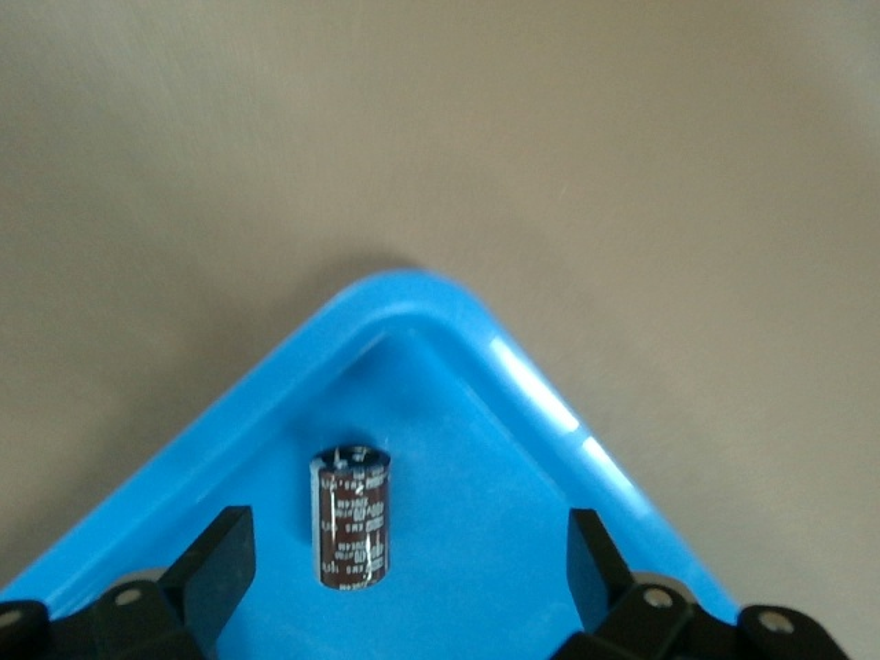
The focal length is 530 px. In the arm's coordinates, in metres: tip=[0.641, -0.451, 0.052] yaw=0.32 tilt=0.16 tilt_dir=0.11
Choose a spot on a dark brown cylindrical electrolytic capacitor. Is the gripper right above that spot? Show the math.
Dark brown cylindrical electrolytic capacitor: at (351, 516)
Spot straight below the gripper: (398, 470)
Error right in the picture ≈ -0.019 m
Error up in the picture ≈ -0.006 m
Picture right, in the arm's axes = (cos(yaw), sin(yaw)) = (cos(0.32), sin(0.32)) = (0.949, 0.315)
Picture up, in the arm's axes = (-sin(yaw), cos(yaw)) = (-0.315, 0.949)
Move = error right * picture right + error up * picture up = -0.019 * (0.949, 0.315) + (-0.006) * (-0.315, 0.949) = (-0.016, -0.012) m
New position = tip + move = (0.641, -0.451) + (-0.016, -0.012) = (0.625, -0.463) m
Distance to move = sqrt((-0.016)^2 + (-0.012)^2) = 0.02000 m
Lined up (within 0.02 m)? 0.02000 >= 0.02, so no
